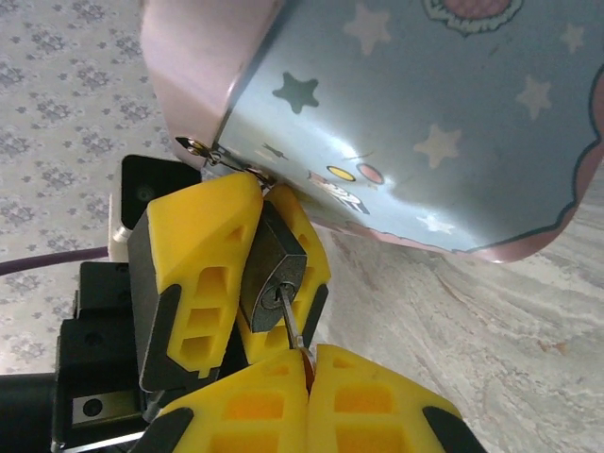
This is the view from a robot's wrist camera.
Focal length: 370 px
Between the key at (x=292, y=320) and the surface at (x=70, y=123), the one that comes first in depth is the key at (x=292, y=320).
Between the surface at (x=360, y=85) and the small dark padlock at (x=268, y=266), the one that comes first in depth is the surface at (x=360, y=85).
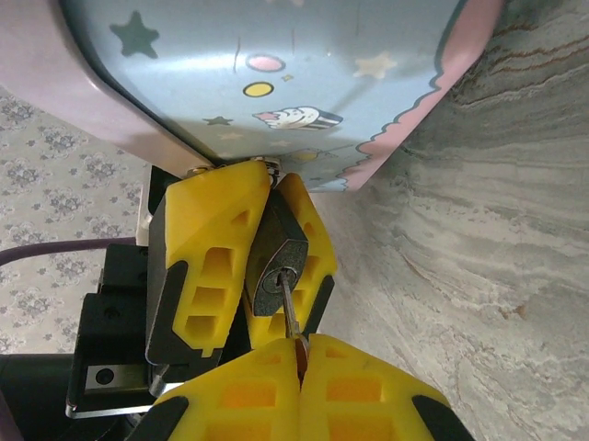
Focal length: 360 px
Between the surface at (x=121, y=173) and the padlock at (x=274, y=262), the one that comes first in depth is the padlock at (x=274, y=262).
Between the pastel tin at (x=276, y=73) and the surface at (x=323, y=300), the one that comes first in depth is the pastel tin at (x=276, y=73).
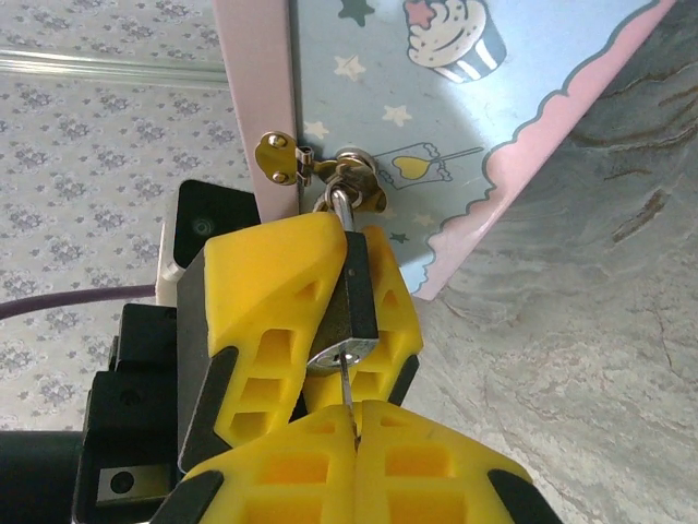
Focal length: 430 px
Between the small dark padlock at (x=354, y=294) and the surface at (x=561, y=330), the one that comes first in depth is the small dark padlock at (x=354, y=294).
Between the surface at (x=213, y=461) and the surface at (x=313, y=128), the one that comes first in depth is the surface at (x=213, y=461).
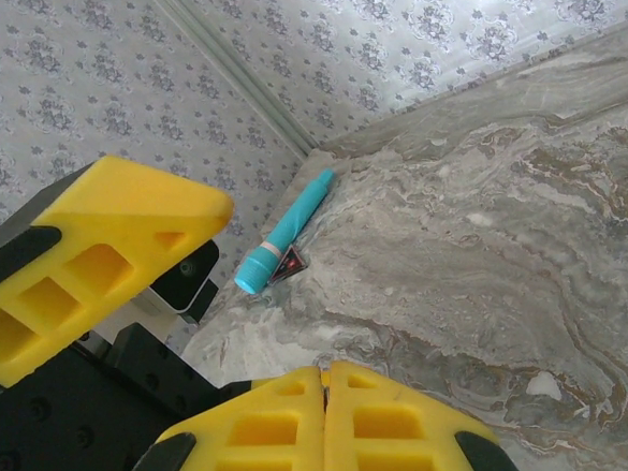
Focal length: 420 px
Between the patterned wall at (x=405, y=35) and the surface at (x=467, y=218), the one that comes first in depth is the surface at (x=467, y=218).
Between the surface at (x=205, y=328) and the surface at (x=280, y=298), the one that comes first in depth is the surface at (x=280, y=298).
